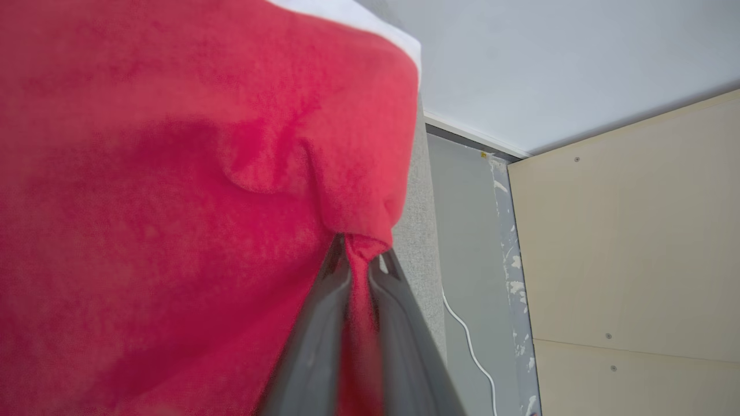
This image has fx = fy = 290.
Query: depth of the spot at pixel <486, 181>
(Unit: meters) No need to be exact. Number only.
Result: 0.85
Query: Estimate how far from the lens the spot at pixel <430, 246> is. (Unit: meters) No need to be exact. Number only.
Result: 0.25
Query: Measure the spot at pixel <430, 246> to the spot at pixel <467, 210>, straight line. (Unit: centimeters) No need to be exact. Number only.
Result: 57
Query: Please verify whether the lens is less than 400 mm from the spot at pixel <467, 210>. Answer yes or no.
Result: no
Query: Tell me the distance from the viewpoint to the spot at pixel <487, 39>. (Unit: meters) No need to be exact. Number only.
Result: 0.44
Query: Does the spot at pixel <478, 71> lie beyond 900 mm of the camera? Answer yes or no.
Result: no
